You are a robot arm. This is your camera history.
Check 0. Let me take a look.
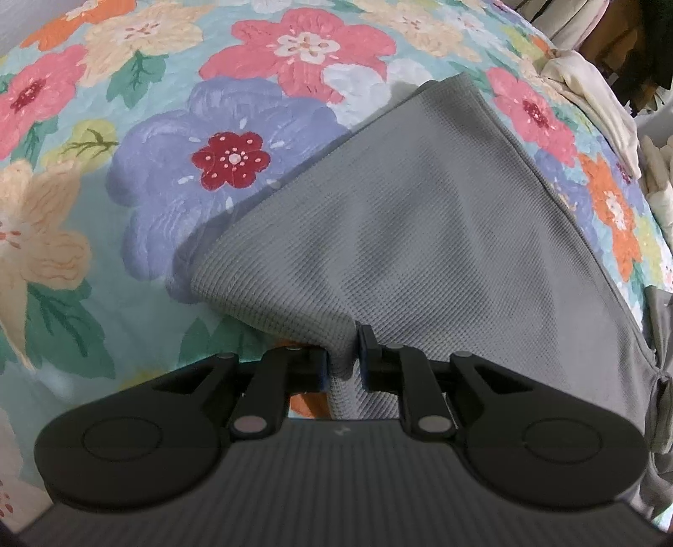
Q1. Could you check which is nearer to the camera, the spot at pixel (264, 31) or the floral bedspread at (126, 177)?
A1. floral bedspread at (126, 177)

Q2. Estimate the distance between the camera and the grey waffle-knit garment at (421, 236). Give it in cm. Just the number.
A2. 18.0

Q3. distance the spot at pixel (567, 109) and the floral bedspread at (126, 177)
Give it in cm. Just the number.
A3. 56.9

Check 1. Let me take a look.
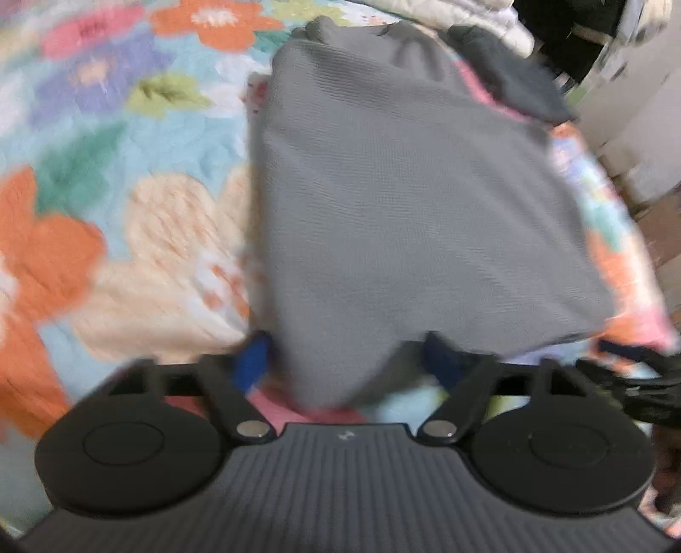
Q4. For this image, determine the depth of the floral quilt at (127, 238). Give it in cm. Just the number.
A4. 14.8

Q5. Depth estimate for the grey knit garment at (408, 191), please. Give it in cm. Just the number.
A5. 21.7

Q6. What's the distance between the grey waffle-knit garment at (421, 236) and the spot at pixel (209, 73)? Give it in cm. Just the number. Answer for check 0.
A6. 20.1

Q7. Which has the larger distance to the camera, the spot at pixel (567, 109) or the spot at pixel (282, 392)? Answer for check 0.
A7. spot at pixel (567, 109)

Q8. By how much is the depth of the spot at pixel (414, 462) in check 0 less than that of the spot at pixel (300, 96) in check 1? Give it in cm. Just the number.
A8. 16.4

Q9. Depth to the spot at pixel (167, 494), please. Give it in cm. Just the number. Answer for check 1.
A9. 3.7

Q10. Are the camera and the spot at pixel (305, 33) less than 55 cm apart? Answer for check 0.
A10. yes

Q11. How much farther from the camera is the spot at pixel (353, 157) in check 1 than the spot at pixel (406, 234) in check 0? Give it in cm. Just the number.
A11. 3.7

